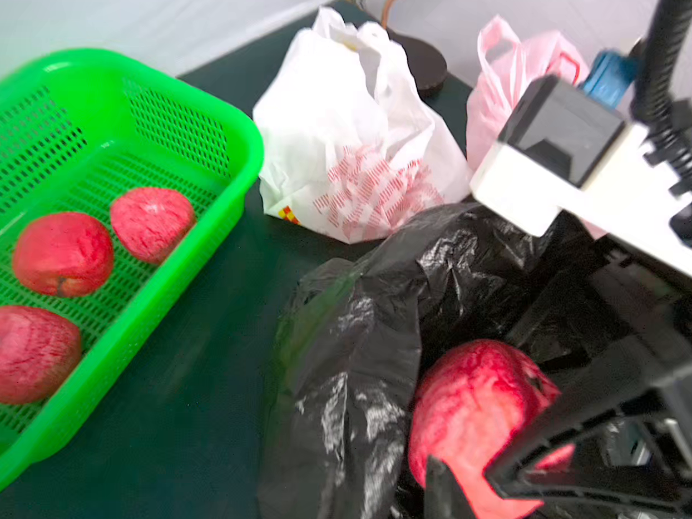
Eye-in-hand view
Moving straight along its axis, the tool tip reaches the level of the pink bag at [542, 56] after forty centimetres.
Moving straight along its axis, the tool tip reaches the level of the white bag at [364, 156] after thirty-three centimetres.
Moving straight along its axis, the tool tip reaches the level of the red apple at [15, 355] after sixteen centimetres.
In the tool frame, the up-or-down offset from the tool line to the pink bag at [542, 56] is ten centimetres up.
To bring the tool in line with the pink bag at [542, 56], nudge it right.
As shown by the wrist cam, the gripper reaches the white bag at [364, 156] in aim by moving up.
